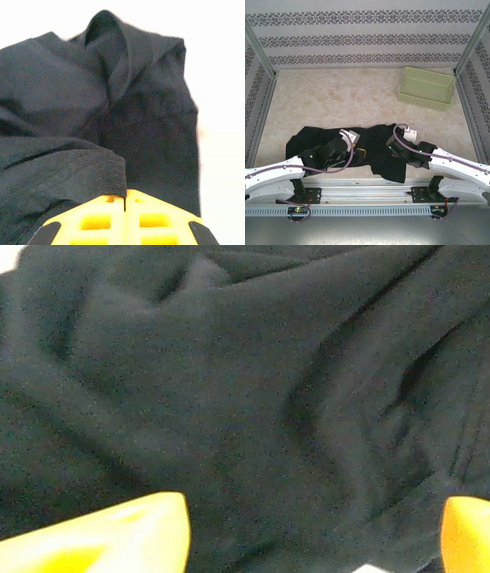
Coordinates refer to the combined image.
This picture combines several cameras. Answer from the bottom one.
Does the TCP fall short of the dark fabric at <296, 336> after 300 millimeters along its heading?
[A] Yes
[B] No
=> B
